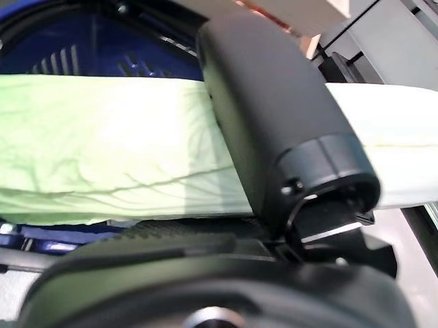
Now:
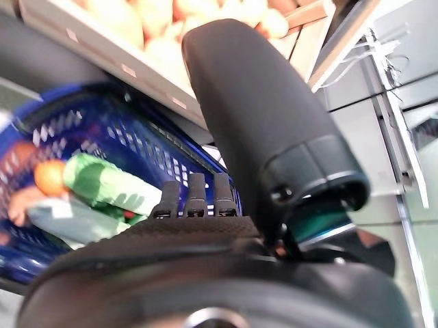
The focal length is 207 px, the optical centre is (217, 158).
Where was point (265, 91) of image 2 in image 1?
moved
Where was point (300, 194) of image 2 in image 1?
on the gripper
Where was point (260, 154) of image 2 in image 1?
on the gripper
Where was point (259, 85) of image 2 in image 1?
moved
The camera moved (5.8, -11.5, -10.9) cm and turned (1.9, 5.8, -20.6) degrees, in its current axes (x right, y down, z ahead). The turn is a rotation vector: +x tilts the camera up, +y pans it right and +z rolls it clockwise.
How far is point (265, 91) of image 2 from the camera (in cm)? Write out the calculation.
Match in image 1: it moved, so can't triangulate
Depth: about 6.1 cm
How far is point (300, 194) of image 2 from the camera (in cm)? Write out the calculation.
Match in image 1: it moves with the camera, so can't triangulate
Depth: about 4.9 cm
